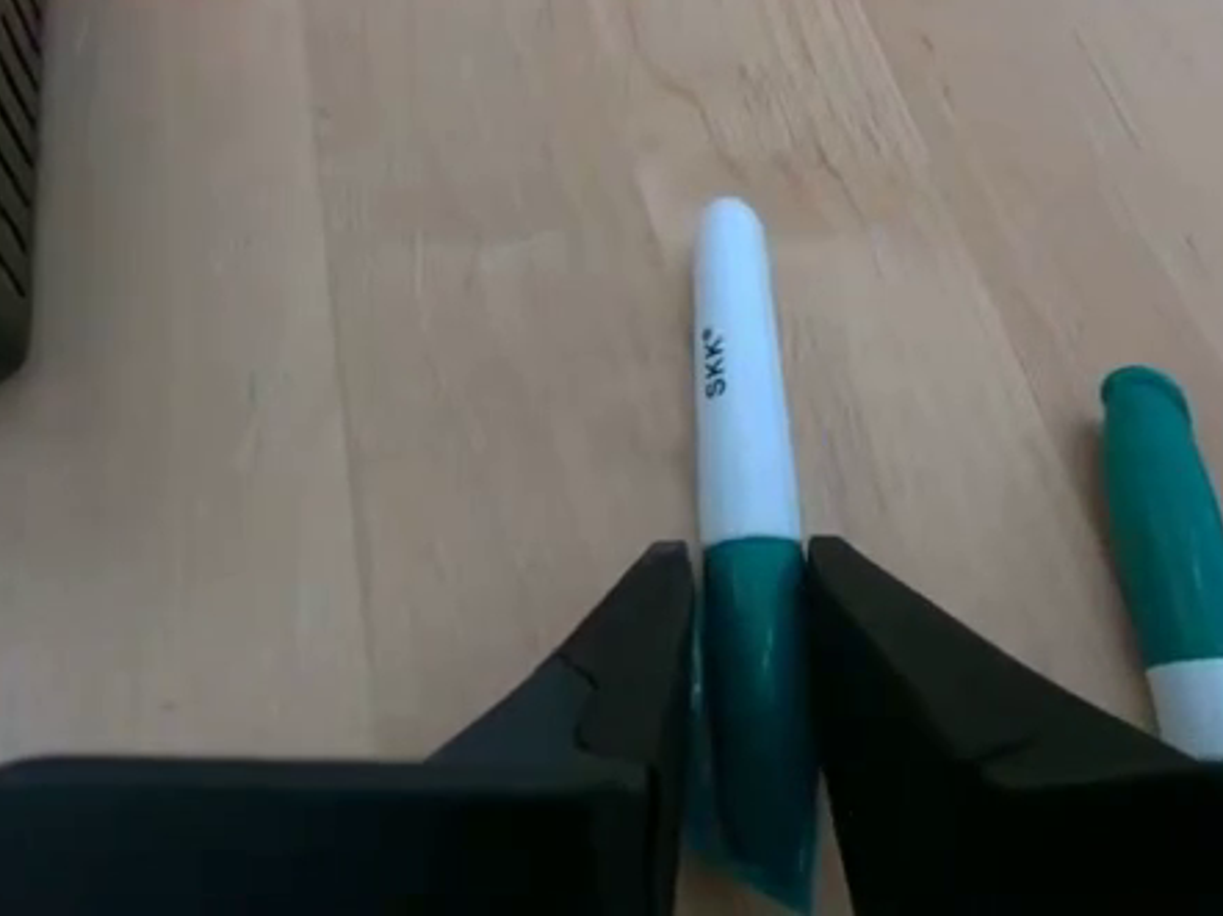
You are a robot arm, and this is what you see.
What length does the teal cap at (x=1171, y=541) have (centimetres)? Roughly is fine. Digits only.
4
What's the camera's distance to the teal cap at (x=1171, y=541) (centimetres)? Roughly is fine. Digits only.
11
